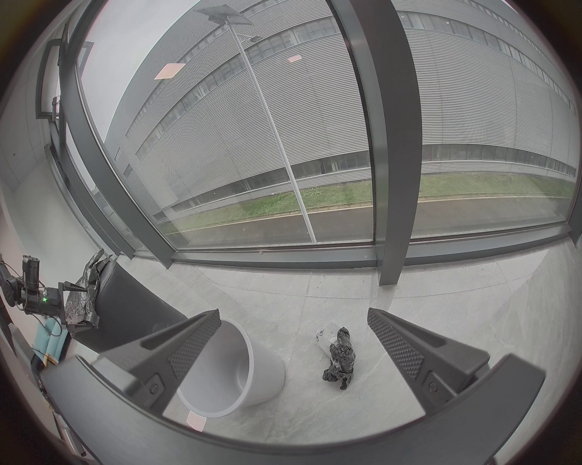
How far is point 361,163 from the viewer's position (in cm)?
40.3

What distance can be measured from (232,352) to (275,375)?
0.606ft

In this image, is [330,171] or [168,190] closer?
[330,171]

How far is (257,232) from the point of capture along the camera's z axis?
72.1cm

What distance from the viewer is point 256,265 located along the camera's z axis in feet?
2.460

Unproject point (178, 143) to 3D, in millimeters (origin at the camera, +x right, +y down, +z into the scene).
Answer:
(-438, -355, 486)

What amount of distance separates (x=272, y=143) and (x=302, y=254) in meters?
0.442

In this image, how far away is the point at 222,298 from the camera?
68.6 cm

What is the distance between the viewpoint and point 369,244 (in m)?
0.577

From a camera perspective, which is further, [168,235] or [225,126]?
[168,235]

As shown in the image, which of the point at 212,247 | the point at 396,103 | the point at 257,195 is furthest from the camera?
the point at 212,247

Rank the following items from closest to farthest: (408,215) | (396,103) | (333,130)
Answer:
1. (396,103)
2. (408,215)
3. (333,130)

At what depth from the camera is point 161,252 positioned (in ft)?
3.359

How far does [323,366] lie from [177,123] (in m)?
0.942

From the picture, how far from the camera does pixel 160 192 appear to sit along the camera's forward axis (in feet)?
2.335

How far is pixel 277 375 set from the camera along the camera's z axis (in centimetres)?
32.0

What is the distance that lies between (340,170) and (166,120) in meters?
0.674

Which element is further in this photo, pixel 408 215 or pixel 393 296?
pixel 393 296

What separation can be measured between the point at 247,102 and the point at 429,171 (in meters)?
0.553

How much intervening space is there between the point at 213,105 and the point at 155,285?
1.293 meters

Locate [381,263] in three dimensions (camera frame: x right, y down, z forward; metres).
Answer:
(0.276, 0.091, 0.433)

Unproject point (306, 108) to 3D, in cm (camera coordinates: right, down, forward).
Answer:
(4.2, -32.3, 34.1)

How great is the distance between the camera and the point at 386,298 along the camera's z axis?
0.451 meters
